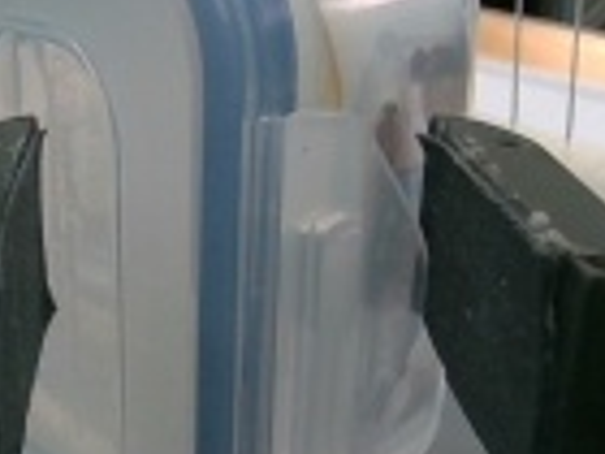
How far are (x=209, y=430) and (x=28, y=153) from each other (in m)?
0.03

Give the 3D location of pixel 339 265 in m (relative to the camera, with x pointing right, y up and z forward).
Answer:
(0.003, -0.004, 0.096)

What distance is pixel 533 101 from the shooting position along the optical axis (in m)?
0.48

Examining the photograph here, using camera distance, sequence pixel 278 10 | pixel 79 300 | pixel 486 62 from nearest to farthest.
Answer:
pixel 278 10 → pixel 79 300 → pixel 486 62

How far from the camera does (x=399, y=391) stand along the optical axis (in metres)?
0.12

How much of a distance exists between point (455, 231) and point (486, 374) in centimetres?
1.4

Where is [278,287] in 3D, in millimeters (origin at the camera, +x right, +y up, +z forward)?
(-3, -6, 90)

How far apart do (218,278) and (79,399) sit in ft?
0.12

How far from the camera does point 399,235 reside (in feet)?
0.34

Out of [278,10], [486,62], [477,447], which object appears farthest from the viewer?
[486,62]

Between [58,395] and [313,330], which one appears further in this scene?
[58,395]

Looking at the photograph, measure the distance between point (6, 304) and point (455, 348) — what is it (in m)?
0.05

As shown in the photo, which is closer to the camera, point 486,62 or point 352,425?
point 352,425

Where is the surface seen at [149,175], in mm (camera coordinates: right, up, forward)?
(-15, 5, 91)

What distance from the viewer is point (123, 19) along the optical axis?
0.09m

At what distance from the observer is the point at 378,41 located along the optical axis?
9.7cm

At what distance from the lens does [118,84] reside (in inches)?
3.60

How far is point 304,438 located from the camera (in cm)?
10.1

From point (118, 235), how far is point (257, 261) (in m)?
0.02

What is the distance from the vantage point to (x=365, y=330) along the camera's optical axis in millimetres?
104

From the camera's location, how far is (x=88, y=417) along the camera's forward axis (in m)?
0.11

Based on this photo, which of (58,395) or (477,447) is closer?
(58,395)
